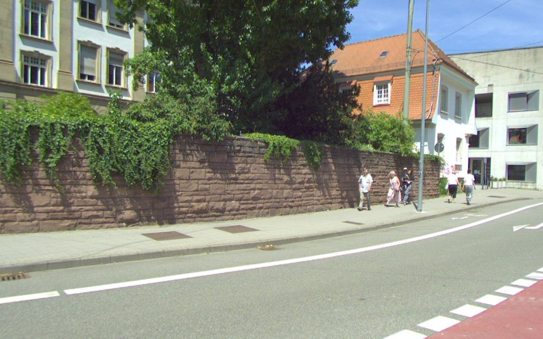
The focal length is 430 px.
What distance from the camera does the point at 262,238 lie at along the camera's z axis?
390 inches

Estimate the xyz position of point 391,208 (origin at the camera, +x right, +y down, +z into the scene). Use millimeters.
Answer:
(4813, 1525, 17394)

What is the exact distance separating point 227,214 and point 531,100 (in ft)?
137

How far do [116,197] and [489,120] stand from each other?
44217mm

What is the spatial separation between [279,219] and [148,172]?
4370 mm

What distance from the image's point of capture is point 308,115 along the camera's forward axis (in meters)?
19.5

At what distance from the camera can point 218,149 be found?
12177mm

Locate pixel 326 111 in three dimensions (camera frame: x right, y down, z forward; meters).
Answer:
(2.42, -2.47, 18.98)

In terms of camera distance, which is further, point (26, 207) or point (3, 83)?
point (3, 83)

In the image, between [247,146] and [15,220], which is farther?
[247,146]

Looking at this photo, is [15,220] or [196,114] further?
[196,114]

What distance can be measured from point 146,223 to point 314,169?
674cm

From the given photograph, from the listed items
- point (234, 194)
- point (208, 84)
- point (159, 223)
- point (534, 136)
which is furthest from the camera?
point (534, 136)

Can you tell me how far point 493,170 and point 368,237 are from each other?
1564 inches

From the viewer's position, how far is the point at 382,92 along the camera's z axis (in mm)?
28727

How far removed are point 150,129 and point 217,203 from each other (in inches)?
113

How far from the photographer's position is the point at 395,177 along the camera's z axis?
18538 mm

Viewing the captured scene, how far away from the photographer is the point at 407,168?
2018 centimetres

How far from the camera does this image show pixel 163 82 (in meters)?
15.9

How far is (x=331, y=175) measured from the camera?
16272 millimetres

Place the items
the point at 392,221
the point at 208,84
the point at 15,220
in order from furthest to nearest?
the point at 208,84 → the point at 392,221 → the point at 15,220

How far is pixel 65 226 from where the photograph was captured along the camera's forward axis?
9645 millimetres

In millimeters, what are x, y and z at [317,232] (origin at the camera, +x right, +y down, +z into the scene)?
(1177, 1562, 11125)
